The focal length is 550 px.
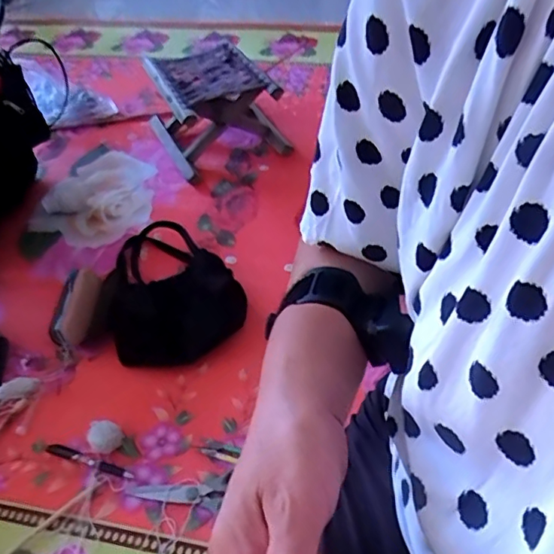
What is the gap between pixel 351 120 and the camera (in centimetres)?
31.2

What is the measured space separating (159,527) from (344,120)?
1.918 feet

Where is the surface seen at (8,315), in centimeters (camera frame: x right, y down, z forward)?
(-44.7, 6.5, 91.9)

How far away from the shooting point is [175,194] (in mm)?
1134

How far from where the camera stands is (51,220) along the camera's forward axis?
3.540 feet

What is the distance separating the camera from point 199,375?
856 millimetres

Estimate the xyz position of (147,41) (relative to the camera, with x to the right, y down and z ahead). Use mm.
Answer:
(-389, -711, 1663)

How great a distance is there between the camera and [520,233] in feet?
0.697

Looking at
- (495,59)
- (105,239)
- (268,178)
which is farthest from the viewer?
(268,178)

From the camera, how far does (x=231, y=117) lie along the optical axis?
117.1 centimetres

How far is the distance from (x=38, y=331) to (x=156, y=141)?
0.553 metres

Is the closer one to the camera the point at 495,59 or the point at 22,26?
the point at 495,59

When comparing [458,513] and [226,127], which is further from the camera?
[226,127]

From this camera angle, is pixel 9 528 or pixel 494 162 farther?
pixel 9 528

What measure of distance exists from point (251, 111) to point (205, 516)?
88.1 cm

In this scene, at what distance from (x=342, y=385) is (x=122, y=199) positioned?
953mm

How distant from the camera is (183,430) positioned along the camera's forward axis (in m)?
0.792

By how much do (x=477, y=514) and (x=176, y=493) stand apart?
54.8 cm

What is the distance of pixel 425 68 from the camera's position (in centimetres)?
25.5

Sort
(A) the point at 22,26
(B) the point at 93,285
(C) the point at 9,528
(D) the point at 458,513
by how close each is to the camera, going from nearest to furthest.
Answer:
1. (D) the point at 458,513
2. (C) the point at 9,528
3. (B) the point at 93,285
4. (A) the point at 22,26

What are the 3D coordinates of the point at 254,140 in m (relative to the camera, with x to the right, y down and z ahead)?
(-0.051, -0.314, 1.271)

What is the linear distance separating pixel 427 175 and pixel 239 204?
0.871m

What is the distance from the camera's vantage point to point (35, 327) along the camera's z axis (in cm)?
90.8
